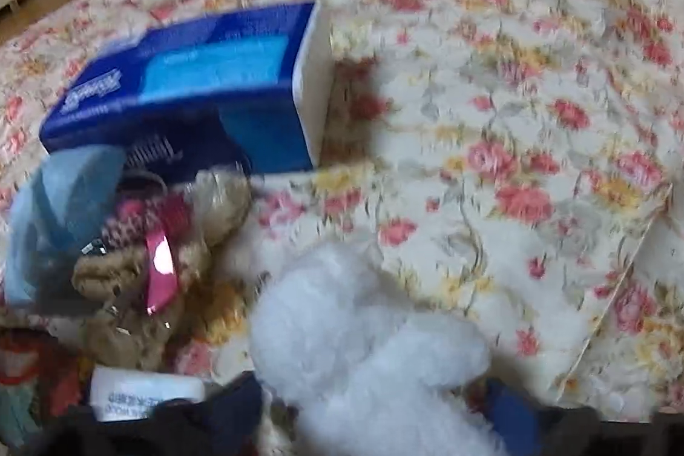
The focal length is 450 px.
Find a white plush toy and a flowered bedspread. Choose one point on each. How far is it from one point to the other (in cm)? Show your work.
White plush toy: at (369, 369), depth ≈ 11.5 cm
Flowered bedspread: at (591, 120), depth ≈ 23.0 cm
Difference across the image ≈ 16.8 cm
Depth difference = 23.0 - 11.5 = 11.5 cm
Straight-line distance = sqrt(difference across the image^2 + depth difference^2) = sqrt(16.8^2 + 11.5^2) = 20.4 cm
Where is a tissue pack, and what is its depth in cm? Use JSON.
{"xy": [224, 87], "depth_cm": 17.3}
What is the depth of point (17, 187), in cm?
22.8
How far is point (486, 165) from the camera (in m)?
0.209
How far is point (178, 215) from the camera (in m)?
0.168
